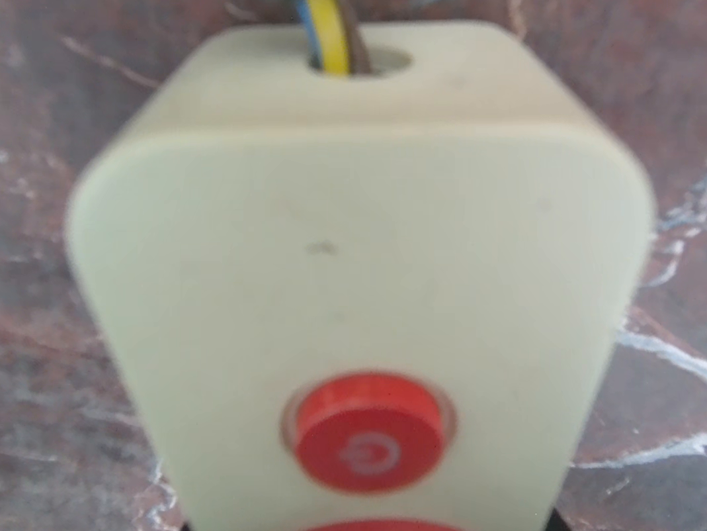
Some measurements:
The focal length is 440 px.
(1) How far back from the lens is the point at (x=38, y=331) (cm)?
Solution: 7.9 centimeters.
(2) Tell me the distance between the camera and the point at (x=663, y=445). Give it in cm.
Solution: 9.8 centimeters.
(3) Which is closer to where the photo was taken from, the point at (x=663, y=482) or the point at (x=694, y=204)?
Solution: The point at (x=694, y=204).
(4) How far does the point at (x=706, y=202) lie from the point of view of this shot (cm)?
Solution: 6.2 centimeters.
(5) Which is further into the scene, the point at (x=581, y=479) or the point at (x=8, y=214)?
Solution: The point at (x=581, y=479).
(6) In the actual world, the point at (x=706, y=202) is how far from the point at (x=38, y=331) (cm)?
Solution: 10.7 centimeters.
